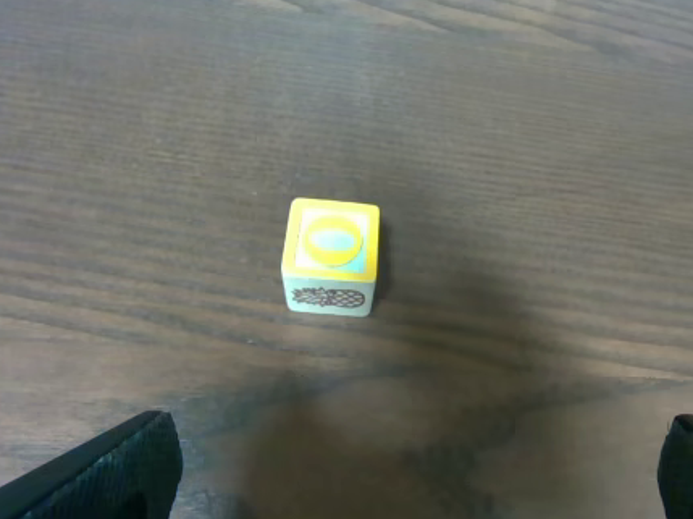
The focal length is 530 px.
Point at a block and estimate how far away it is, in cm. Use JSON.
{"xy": [331, 248], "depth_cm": 17.1}
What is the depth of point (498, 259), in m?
0.213
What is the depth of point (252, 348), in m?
0.181
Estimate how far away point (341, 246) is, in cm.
17.1
